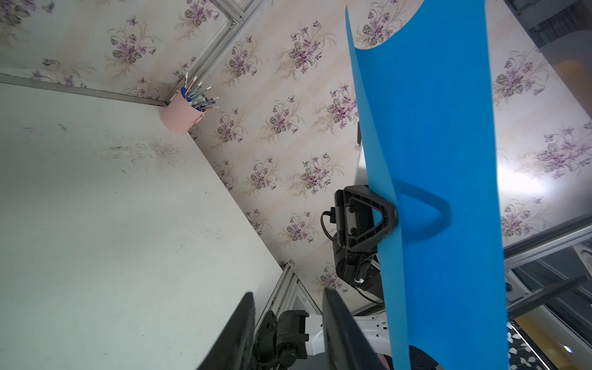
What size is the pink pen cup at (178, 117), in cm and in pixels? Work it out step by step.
Real span ≈ 11.2 cm
Edges: (168, 128), (190, 104)
Span in the image = √((190 - 168)² + (128 - 104)²) = 33 px
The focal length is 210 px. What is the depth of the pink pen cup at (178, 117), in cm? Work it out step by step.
Depth = focal length · real span / span in the image = 210 · 11.2 / 33 = 71.3 cm
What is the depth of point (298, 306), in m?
0.735
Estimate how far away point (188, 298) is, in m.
0.455
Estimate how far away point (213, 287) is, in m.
0.516
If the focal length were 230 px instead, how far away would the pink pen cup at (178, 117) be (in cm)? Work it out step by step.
Depth = focal length · real span / span in the image = 230 · 11.2 / 33 = 78.1 cm
